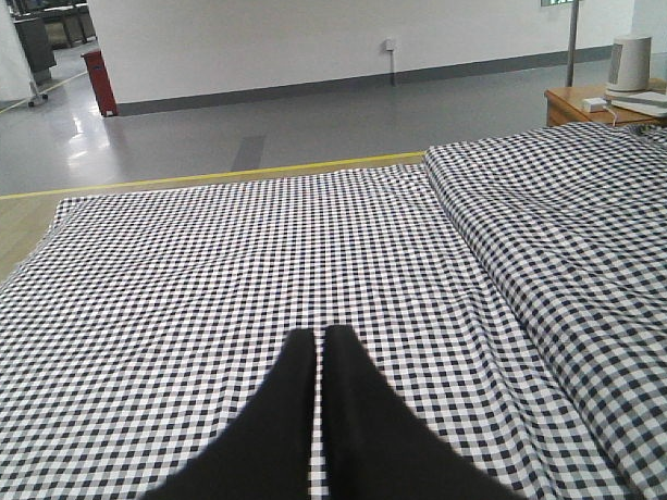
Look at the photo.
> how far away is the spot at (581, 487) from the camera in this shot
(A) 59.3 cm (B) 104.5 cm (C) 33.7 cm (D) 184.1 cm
A
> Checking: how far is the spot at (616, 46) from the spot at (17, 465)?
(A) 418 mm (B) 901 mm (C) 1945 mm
C
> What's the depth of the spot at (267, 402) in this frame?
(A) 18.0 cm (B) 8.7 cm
B
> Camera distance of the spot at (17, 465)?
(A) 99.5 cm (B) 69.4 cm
B
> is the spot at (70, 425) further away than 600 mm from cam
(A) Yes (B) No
A
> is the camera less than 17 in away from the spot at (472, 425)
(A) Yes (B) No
B
